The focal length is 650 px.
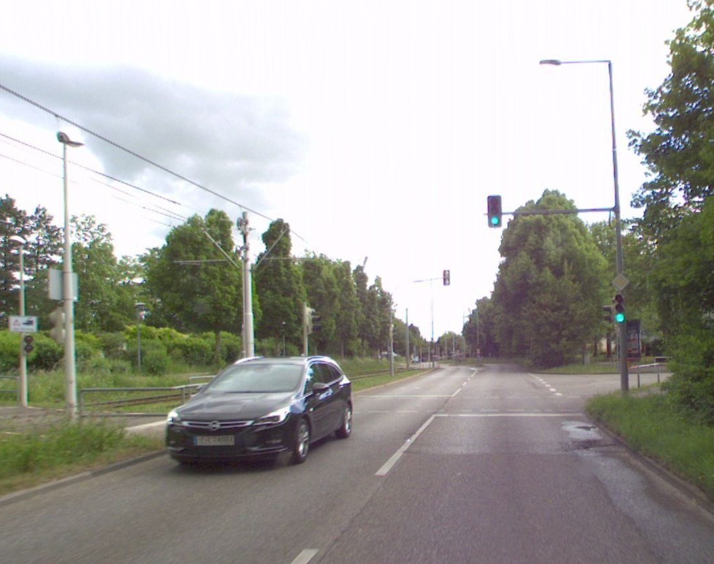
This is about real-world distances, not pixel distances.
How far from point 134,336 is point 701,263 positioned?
1554 inches

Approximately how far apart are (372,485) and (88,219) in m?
73.6

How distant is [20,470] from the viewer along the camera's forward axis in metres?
8.47

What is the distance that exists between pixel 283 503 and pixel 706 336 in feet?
28.3

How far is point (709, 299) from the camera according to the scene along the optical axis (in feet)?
47.5

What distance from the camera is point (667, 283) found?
1264cm

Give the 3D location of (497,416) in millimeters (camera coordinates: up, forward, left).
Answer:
(-3106, 14642, -3361)

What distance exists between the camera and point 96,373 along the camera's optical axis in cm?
2837

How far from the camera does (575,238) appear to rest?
54.7m

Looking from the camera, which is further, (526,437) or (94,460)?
(526,437)

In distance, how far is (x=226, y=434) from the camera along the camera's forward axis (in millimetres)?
8833

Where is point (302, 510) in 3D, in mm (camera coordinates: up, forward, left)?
(-2202, 6311, 481)

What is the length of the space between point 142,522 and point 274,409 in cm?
306

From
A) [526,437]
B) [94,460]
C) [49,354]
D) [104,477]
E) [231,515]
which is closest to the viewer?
[231,515]

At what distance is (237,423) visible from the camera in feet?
29.4

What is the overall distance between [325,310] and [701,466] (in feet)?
170

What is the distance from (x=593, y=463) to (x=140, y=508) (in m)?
5.47

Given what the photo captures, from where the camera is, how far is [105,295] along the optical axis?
75.1 metres

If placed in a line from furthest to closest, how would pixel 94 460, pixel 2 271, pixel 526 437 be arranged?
pixel 2 271
pixel 526 437
pixel 94 460

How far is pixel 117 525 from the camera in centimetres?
614

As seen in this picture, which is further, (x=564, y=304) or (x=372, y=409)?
(x=564, y=304)

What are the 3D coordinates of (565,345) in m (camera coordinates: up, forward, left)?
(-5.03, 50.28, -17.19)

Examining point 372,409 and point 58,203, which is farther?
point 372,409
